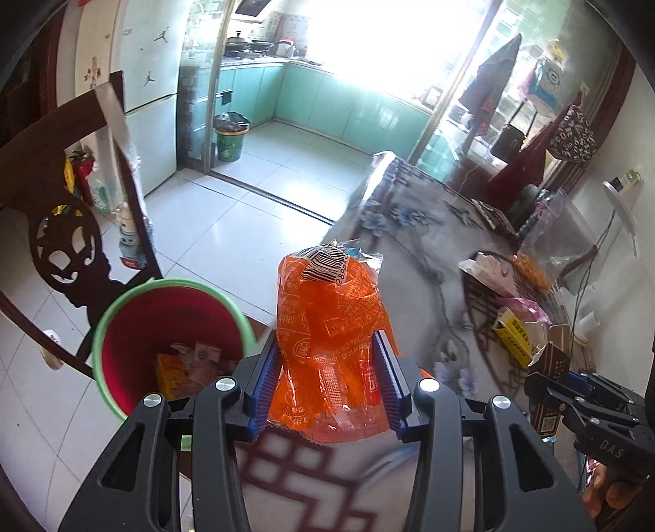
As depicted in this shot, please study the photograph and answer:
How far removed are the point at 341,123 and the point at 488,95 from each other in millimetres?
1886

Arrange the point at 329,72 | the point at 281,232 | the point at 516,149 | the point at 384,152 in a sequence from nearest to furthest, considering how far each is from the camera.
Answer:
1. the point at 384,152
2. the point at 516,149
3. the point at 281,232
4. the point at 329,72

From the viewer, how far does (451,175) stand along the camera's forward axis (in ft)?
3.609

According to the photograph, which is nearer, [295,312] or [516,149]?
[295,312]

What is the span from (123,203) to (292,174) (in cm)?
151.4

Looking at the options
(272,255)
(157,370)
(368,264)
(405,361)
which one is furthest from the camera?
(272,255)

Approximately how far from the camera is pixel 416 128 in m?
2.053

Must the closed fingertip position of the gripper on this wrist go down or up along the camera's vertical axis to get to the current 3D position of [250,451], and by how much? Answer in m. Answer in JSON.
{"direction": "down", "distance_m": 0.122}

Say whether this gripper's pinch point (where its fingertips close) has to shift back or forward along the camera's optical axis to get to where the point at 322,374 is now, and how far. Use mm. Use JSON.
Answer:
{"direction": "back", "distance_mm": 22}

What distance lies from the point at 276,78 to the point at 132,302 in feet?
8.455

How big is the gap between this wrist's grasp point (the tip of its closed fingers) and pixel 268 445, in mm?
142

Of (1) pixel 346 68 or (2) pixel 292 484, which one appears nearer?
(2) pixel 292 484

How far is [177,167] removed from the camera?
1484 mm

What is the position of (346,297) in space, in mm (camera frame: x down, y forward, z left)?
(10, 112, -8)

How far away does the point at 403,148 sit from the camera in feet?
7.412

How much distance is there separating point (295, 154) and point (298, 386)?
2.216 metres

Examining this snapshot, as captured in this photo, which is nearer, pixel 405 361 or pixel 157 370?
pixel 405 361

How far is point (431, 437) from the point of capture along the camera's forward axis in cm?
5.3

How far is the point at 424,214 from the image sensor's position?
51.1 cm

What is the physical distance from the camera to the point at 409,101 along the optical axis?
1.886 metres

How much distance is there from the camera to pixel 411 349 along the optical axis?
0.296m

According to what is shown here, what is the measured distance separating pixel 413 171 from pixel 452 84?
0.625 m

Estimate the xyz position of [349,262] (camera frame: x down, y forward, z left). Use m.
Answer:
(-0.006, 0.122, -0.010)

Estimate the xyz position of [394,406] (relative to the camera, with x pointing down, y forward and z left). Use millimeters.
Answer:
(45, 75, -22)

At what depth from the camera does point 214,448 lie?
48 millimetres

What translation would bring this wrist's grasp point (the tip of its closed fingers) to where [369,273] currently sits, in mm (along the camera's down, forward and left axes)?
(-36, 2, -22)

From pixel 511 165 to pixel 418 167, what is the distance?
0.478 m
